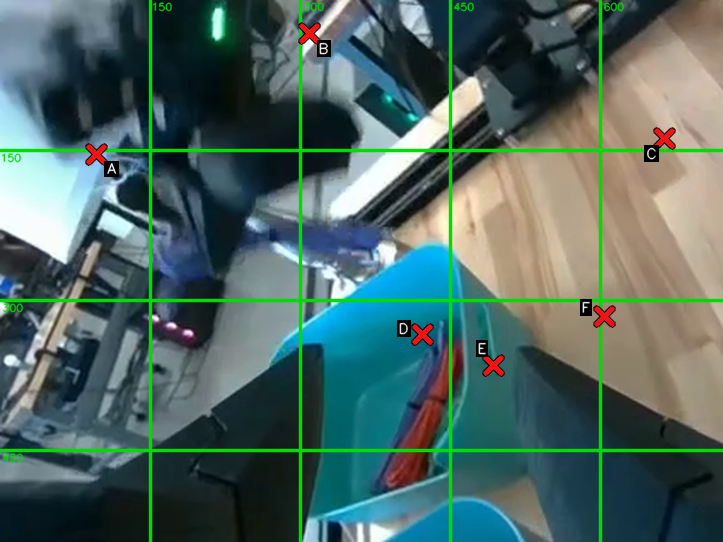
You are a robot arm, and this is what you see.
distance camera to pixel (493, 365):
0.399 m.
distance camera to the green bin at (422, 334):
0.560 m.
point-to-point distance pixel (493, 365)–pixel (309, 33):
1.578 m.
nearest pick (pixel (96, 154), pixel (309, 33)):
Pixel (96, 154).
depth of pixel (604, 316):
0.442 m.
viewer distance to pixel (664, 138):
0.476 m.
